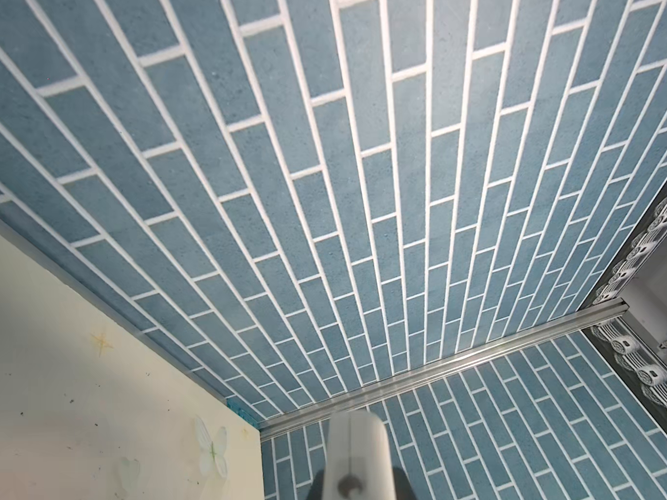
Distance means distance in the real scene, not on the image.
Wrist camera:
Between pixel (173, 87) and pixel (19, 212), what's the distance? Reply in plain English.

It comes to 19.8cm.

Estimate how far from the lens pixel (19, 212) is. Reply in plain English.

Roughly 35.0cm.

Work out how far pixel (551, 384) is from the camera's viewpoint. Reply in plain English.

Somewhere near 69.5cm.

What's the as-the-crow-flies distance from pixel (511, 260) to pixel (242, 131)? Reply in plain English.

Just about 48.2cm.

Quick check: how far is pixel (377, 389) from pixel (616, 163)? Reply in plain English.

Looks like 61.6cm.

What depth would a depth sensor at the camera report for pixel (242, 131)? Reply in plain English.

The camera is 34.1cm from pixel (242, 131).

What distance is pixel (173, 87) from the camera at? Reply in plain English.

The camera is 30.9cm from pixel (173, 87).

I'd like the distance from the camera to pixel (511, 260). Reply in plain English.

It's about 56.5cm away.

